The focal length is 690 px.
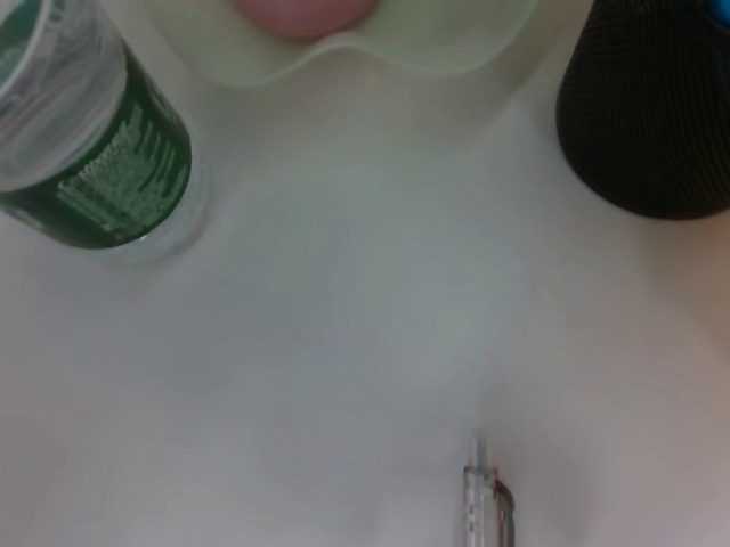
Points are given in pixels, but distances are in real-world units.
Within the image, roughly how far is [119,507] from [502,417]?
0.130 metres

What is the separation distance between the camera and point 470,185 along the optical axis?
252 mm

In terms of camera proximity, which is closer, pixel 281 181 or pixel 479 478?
pixel 479 478

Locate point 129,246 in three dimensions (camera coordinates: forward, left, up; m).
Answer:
(0.226, 0.079, 0.009)

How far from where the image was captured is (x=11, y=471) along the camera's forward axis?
236mm

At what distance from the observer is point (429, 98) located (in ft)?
0.859

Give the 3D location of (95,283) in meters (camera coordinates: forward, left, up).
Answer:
(0.252, 0.100, -0.003)

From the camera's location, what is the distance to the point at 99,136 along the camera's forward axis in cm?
17.6

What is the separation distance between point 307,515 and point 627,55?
0.167m

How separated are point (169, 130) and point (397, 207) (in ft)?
0.276

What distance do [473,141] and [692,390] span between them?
0.114 metres

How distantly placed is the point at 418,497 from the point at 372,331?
5.7 centimetres

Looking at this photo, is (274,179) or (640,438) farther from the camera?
(274,179)

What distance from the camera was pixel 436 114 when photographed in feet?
0.853

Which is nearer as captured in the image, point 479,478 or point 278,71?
point 479,478

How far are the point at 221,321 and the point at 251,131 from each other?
7.4 centimetres

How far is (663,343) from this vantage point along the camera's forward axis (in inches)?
9.15

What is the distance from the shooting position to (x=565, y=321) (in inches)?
9.31

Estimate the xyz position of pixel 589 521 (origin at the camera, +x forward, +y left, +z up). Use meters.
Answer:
(0.219, -0.068, -0.078)

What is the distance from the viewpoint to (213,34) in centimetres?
27.6

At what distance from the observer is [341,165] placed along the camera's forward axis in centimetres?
25.7
